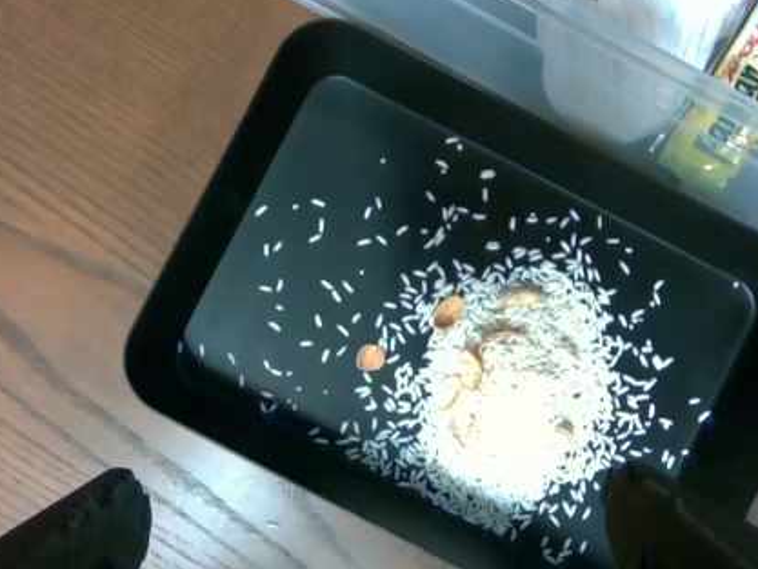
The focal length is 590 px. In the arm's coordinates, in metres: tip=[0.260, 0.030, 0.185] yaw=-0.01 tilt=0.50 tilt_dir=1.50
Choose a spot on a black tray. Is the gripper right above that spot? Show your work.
Black tray: pixel (742, 320)
Spot straight below the gripper: (354, 375)
Offset right in the picture ~ 0.192 m
Offset up in the picture ~ 0.028 m
Picture right, in the arm's axes = (cos(yaw), sin(yaw)) = (cos(-0.01), sin(-0.01)) = (1.000, -0.010)
Picture up, in the arm's axes = (-sin(yaw), cos(yaw)) = (0.010, 1.000)
Move = offset right * picture right + offset up * picture up = 0.192 * (1.000, -0.010) + 0.028 * (0.010, 1.000) = (0.192, 0.026) m
Goal = tip + move = (0.260, 0.030) + (0.192, 0.026) = (0.452, 0.056) m
Length of the move = sqrt(0.192**2 + 0.026**2) = 0.194 m
Lined up (within 0.02 m)? 0.194 >= 0.02, so no
